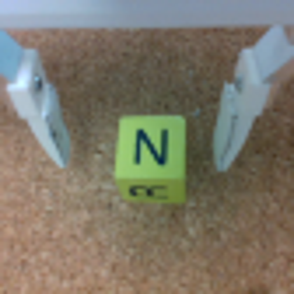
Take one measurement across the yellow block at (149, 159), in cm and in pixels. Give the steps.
Real size ≈ 3.2 cm
Endpoints: (117, 159), (183, 159)
Size in pixels = 183 - 117 = 66 px
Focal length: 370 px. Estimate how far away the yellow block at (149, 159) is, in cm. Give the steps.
Depth = focal length × real size / size in pixels = 370 × 3.2 / 66 = 17.9 cm
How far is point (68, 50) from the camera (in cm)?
26.7
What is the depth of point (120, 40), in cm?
26.6
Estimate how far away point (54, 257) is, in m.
0.195
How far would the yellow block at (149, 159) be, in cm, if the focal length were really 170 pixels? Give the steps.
Depth = focal length × real size / size in pixels = 170 × 3.2 / 66 = 8.2 cm
